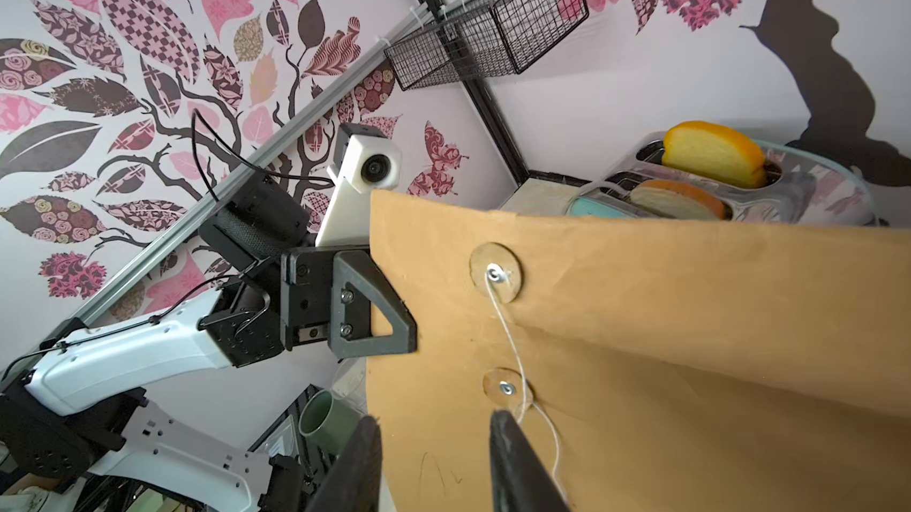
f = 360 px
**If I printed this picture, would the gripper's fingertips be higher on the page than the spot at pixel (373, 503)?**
yes

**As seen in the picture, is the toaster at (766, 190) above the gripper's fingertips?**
yes

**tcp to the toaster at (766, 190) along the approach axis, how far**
roughly 25.9 cm

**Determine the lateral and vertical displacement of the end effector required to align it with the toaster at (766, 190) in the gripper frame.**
right by 31.3 cm, then down by 3.5 cm

